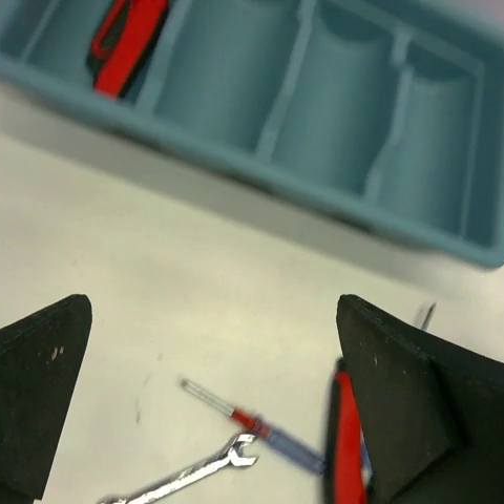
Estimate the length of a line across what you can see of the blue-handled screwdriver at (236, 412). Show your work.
True size ~ 15.7 cm
Opposite edges: (184, 379), (325, 470)
Size in the image = sqrt((325 - 184)**2 + (470 - 379)**2) = 168 px
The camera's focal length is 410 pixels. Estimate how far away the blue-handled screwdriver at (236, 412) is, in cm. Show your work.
Depth = focal length * true size / size in the image = 410 * 15.7 / 168 = 38.3 cm
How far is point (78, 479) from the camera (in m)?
0.338
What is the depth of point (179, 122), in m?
0.421
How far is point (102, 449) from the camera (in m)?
0.347
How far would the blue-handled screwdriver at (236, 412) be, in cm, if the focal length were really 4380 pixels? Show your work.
Depth = focal length * true size / size in the image = 4380 * 15.7 / 168 = 409.3 cm
